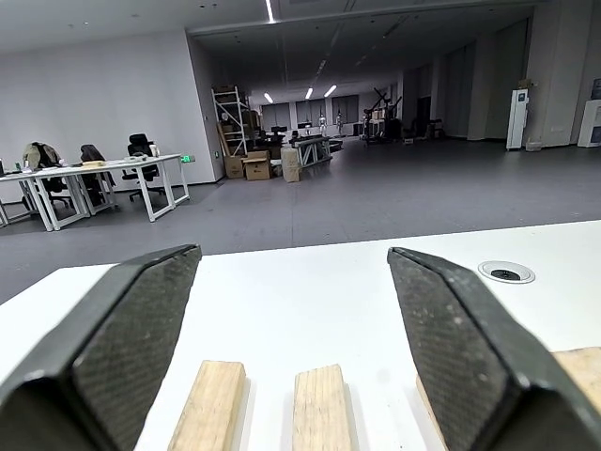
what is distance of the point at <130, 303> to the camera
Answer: 6.2 centimetres
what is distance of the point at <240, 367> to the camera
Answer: 23.1 centimetres
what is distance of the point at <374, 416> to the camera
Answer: 20.2 centimetres
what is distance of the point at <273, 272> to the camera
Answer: 41.3 centimetres
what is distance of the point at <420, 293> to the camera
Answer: 7.6 centimetres
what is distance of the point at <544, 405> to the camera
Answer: 4.2 centimetres
